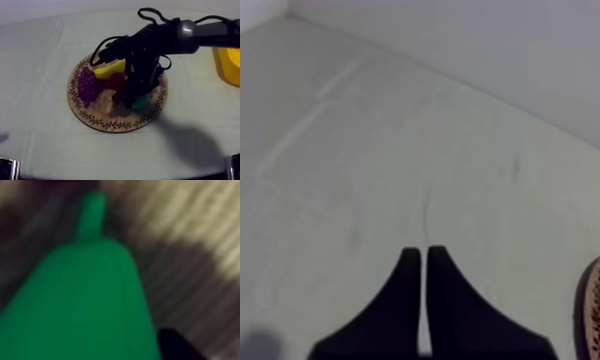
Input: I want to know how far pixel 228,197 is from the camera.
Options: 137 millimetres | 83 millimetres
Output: 137 millimetres
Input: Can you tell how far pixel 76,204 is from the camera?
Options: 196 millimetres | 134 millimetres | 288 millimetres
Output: 134 millimetres
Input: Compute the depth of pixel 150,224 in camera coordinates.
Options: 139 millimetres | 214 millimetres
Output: 139 millimetres
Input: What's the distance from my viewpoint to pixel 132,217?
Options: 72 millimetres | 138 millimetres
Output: 138 millimetres
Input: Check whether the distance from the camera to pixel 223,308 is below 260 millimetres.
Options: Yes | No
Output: Yes
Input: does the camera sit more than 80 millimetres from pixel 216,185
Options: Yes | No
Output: Yes
